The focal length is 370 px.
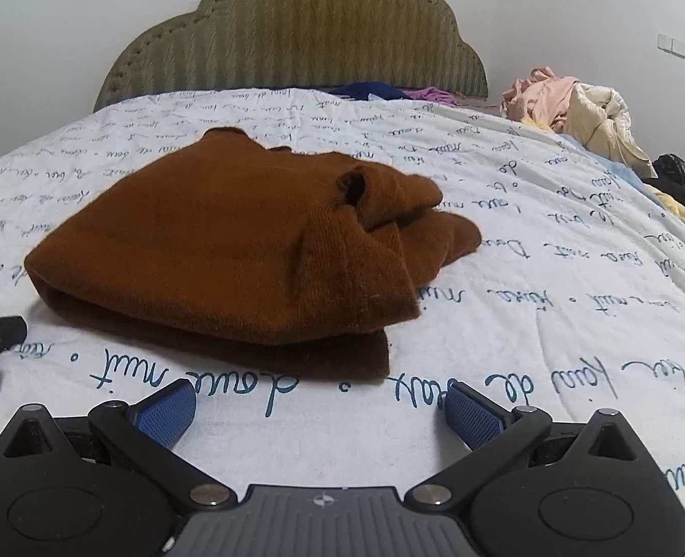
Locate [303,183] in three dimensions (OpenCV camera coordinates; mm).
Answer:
(-23, -57, 223)

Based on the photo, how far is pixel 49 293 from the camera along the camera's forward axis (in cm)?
15.9

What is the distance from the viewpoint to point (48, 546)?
31 millimetres

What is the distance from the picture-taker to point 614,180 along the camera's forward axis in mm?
377

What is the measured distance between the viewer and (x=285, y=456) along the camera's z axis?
12.0 cm

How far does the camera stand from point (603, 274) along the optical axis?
235 mm

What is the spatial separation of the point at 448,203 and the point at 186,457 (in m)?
0.283

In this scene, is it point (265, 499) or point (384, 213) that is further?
point (384, 213)

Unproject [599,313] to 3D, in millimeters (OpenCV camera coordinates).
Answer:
(159, 19, 194)

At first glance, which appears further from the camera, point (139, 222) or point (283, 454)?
point (139, 222)

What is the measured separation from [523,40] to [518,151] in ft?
6.602

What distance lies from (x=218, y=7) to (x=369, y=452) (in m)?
1.449

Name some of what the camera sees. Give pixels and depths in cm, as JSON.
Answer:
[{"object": "olive padded headboard", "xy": [296, 32], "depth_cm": 126.6}, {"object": "rust-brown knitted garment", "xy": [236, 255], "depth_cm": 17.0}]

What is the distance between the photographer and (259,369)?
15.0 centimetres

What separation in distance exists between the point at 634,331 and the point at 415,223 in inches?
6.10

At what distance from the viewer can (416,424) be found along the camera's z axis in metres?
0.134

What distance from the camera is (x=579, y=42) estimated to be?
1515 millimetres

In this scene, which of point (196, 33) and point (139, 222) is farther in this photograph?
point (196, 33)
